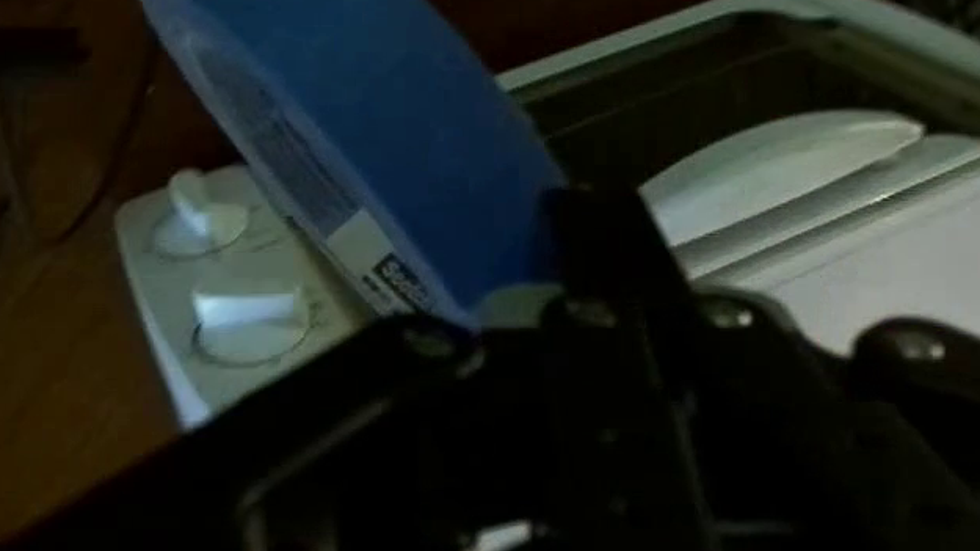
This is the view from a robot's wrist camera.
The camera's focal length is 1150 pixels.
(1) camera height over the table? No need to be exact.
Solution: 18 inches
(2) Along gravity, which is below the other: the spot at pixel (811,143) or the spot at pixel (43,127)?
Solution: The spot at pixel (43,127)
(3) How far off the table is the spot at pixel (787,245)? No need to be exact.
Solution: 8 inches
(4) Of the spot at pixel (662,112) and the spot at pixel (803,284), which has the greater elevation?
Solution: The spot at pixel (803,284)
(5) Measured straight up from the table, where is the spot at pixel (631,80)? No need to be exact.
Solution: 2 inches
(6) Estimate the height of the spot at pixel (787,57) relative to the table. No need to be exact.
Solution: 3 inches
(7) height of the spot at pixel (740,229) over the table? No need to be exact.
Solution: 8 inches
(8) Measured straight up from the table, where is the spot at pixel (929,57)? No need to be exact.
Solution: 5 inches
